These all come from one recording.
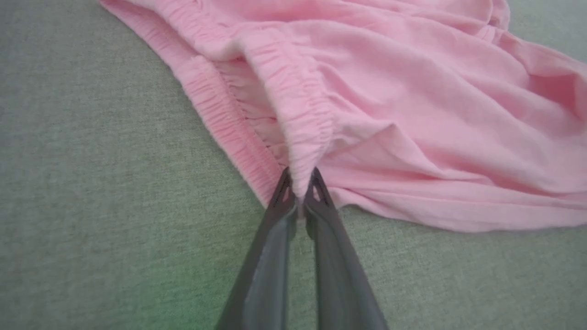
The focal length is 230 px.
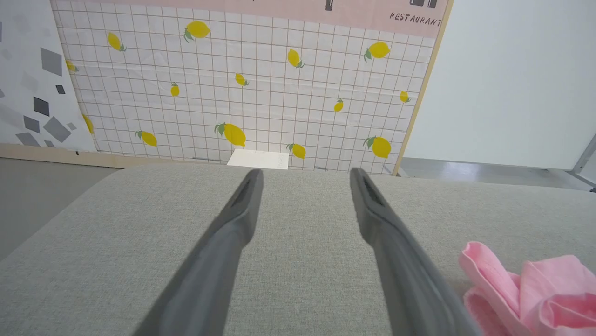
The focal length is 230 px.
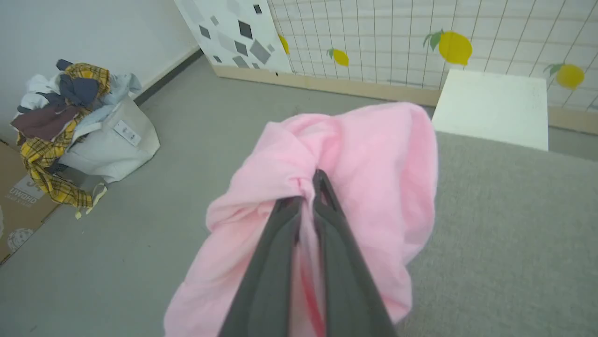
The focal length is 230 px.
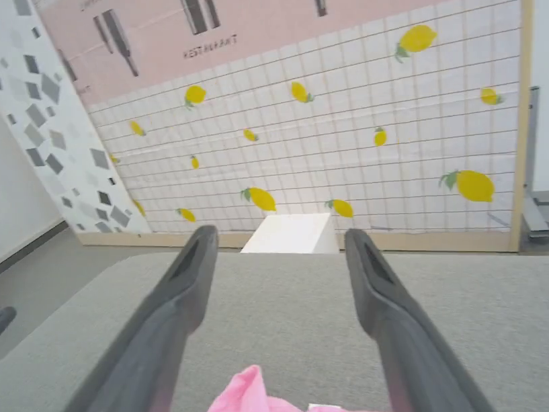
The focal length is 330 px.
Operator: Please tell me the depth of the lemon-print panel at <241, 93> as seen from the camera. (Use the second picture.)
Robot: Approximately 0.81 m.
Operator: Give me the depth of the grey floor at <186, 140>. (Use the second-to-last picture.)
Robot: Looks like 1.04 m.
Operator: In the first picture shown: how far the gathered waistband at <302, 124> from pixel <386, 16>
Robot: Best guess: 0.10 m.
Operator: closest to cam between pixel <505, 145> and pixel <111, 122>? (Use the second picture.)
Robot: Pixel <111, 122> is closer.
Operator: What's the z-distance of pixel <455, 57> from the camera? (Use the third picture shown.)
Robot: Roughly 0.60 m from the viewpoint.
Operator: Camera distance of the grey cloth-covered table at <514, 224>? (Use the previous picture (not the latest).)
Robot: 0.18 m, roughly.
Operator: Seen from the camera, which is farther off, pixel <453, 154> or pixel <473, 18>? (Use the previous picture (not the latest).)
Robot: The farther one is pixel <473, 18>.
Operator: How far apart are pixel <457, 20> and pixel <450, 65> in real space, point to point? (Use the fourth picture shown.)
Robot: About 0.08 m apart.
